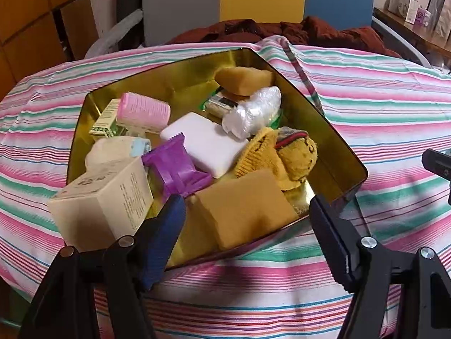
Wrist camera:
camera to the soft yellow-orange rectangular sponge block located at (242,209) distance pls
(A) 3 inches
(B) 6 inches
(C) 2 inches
B
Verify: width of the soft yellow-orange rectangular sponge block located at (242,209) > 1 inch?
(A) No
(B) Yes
B
